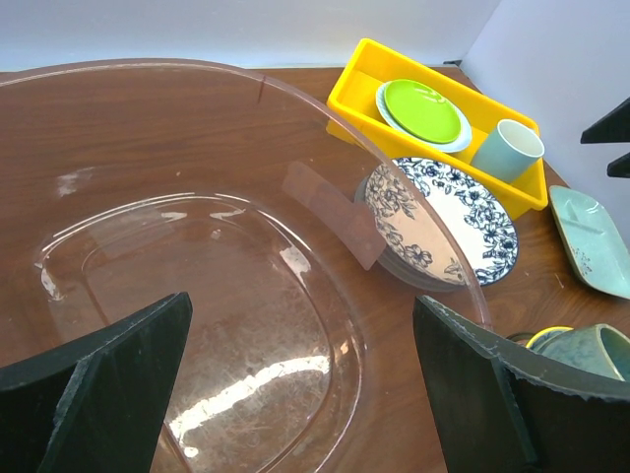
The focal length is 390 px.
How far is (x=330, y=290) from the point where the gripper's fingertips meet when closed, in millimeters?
306

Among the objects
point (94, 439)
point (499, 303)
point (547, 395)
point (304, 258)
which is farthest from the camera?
point (499, 303)

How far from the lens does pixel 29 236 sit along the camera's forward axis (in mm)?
376

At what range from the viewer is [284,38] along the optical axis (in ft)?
2.183

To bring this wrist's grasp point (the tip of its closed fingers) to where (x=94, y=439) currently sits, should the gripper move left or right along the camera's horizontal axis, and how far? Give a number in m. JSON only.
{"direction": "left", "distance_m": 0.042}

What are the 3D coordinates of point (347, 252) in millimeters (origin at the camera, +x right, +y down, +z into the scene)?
(33, 16, 484)

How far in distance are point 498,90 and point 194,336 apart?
0.880 metres

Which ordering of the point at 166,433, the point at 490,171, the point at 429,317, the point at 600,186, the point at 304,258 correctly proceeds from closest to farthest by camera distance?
the point at 429,317
the point at 166,433
the point at 304,258
the point at 490,171
the point at 600,186

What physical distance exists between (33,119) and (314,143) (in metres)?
0.245

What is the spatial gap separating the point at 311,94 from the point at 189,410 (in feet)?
1.721

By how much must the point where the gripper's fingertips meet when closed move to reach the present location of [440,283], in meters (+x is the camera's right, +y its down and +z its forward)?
(0.111, 0.013, 0.184)

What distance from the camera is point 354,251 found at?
42.5 cm

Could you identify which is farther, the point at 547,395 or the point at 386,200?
the point at 386,200

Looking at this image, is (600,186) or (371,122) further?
(600,186)

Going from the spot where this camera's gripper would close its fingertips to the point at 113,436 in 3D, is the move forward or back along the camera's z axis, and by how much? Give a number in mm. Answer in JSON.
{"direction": "back", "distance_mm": 56}

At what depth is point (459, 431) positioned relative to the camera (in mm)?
102

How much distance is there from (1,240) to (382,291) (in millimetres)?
404

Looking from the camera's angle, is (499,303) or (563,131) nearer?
(499,303)

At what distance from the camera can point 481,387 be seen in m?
0.088

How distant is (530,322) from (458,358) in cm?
49.4

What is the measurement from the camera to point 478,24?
874mm

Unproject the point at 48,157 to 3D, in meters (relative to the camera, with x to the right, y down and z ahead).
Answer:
(-0.247, -0.075, 0.343)

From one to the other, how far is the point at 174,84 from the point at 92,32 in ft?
0.909

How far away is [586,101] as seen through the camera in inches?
29.75

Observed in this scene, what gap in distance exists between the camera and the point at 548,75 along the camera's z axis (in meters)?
0.802

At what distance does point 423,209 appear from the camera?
1.128ft

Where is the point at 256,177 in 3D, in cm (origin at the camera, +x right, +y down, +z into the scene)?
(-7.7, -7.3, 45.3)
